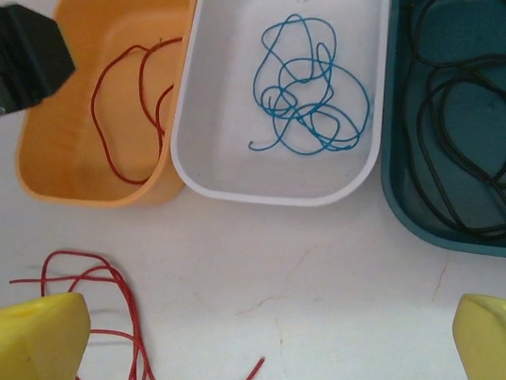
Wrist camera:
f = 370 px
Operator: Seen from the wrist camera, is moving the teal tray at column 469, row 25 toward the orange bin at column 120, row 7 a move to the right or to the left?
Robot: Left.
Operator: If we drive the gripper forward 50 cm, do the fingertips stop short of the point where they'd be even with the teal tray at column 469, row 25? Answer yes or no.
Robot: No.
